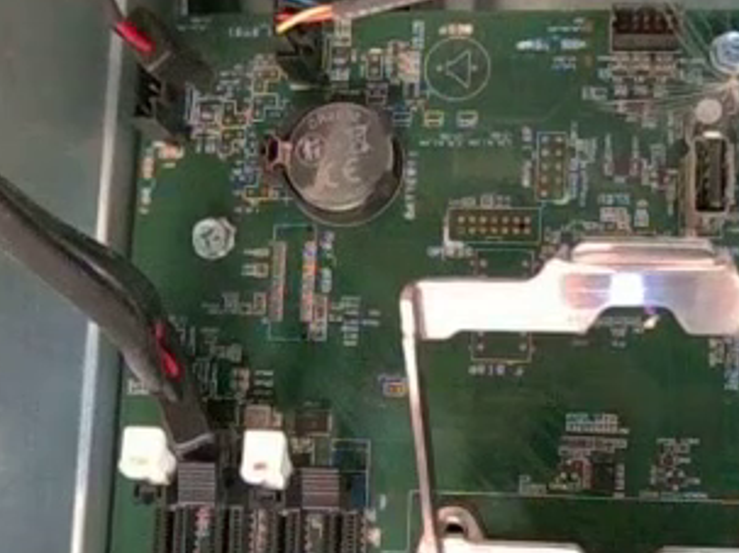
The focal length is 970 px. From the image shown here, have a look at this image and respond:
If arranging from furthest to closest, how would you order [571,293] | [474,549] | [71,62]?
[71,62] → [474,549] → [571,293]

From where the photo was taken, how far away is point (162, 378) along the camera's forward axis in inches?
5.97

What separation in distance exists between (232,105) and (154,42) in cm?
2.4

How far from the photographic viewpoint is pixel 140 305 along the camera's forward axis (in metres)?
0.146

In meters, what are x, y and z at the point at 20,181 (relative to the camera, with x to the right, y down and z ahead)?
(-0.054, -0.014, 0.160)

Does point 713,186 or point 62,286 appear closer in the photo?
point 62,286

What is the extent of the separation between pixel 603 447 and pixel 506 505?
2.0 cm

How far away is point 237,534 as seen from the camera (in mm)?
170

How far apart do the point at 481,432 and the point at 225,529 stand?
0.048m

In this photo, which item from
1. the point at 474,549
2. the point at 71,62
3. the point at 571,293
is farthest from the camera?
the point at 71,62

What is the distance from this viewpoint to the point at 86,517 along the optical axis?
17.4cm

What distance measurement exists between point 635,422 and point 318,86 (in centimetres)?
8.5

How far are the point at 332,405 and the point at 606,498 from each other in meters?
0.051

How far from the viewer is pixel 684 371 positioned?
0.164 meters

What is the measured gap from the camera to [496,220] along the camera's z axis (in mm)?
176

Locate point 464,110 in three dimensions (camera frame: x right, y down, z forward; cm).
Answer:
(1.8, -3.0, 18.2)

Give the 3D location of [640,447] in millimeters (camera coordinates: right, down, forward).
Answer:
(47, 30, 163)

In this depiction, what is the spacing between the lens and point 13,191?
122 millimetres

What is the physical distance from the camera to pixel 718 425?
6.34 inches

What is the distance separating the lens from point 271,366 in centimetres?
17.9

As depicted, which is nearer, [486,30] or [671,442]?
[671,442]

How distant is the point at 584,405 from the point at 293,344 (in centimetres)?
5.4

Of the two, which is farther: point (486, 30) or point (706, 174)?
point (486, 30)
